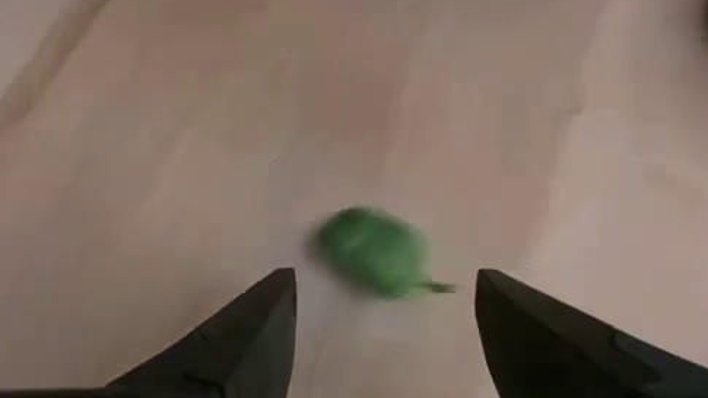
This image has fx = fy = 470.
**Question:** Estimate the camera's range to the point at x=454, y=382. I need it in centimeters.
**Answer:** 17.2 cm

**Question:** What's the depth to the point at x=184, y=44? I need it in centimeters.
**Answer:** 17.1 cm

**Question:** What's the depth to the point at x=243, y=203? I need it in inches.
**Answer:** 6.5 in

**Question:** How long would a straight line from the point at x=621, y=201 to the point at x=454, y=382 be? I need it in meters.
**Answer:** 0.113 m

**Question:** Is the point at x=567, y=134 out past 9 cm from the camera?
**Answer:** Yes

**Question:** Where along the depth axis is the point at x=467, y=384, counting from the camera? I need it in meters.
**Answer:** 0.174 m

